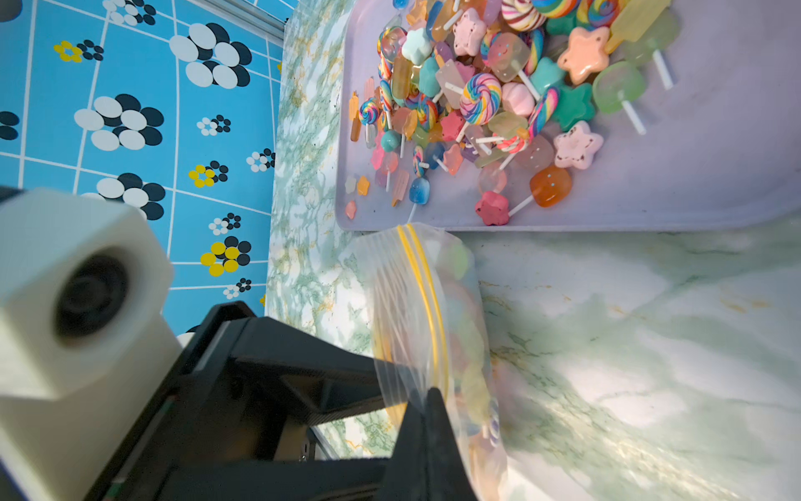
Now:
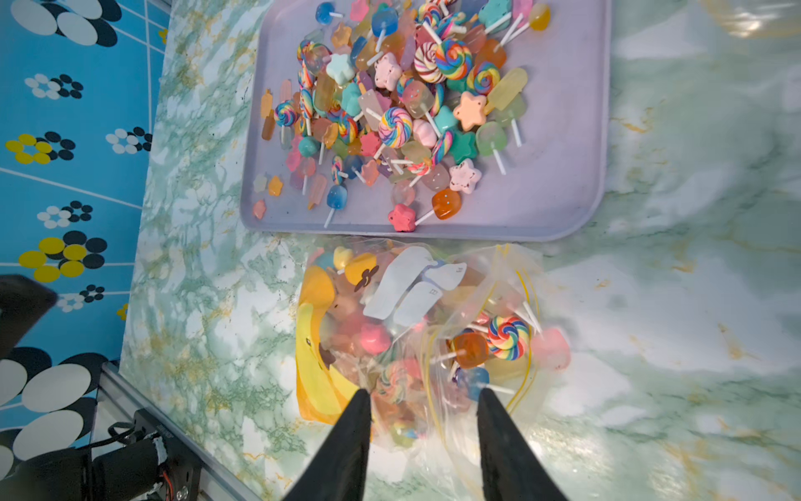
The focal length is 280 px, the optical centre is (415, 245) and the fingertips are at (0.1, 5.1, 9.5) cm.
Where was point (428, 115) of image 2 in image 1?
[522, 75]
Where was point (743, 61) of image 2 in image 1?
out of view
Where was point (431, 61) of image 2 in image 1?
[525, 2]
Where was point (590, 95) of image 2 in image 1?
out of view
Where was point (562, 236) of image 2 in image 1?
[760, 221]
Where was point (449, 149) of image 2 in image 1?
[553, 112]
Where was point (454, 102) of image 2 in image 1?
[557, 51]
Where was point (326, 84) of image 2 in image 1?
[403, 68]
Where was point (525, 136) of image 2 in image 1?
[678, 72]
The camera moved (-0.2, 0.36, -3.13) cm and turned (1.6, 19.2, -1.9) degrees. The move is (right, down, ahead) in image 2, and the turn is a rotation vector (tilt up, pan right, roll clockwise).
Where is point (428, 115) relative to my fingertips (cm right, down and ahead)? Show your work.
Same point in image 1: (522, 75)
Lens distortion: small
With the camera's turn undone = (522, 75) rotated by (-1.6, -19.2, 1.9) degrees = (427, 98)
Disparity in y = 98 - 115 = -17 px
Pixels from centre = 98 - 245 = -147 px
Depth = (focal length * move down - pixels from centre * move ahead) / disparity = (280 * 0.36 - (-147) * (-3.13)) / (-17) = (100.8 - 460.11) / (-17) = -359.31 / (-17) = 21.1 cm
Right of the camera ≈ 1.0 cm
Down from the camera ≈ -9.1 cm
From the fingertips = (right, down, depth) - fingertips = (1.0, -9.1, 21.1) - (0.1, 5.1, 9.5) = (0.9, -14.2, 11.6) cm
Is that point where the fingertips would close? no
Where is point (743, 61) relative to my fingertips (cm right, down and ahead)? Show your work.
Same point in image 1: out of view, so can't triangulate
Depth ≈ 14.8 cm
Right of the camera ≈ 17.4 cm
Down from the camera ≈ -9.1 cm
From the fingertips = (right, down, depth) - fingertips = (17.4, -9.1, 14.8) - (0.1, 5.1, 9.5) = (17.3, -14.2, 5.3) cm
Is that point where the fingertips would close? no
